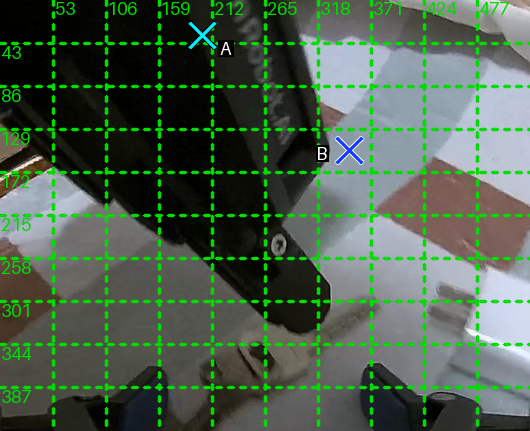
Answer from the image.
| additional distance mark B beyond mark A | 225 mm. |
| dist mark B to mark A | 232 mm. |
